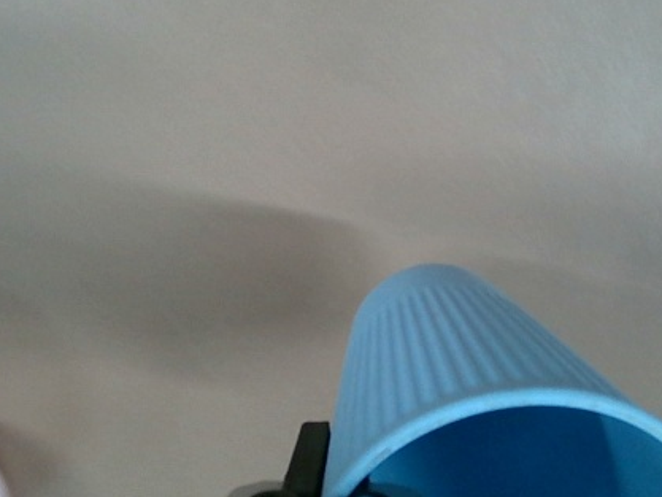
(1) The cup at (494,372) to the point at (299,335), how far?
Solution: Around 16.6 cm
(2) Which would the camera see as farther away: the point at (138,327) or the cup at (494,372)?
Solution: The point at (138,327)
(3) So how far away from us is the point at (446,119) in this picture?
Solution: Around 25.7 cm
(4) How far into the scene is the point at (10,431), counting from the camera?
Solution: Around 29.2 cm
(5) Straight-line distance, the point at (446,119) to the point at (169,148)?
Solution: Around 11.6 cm
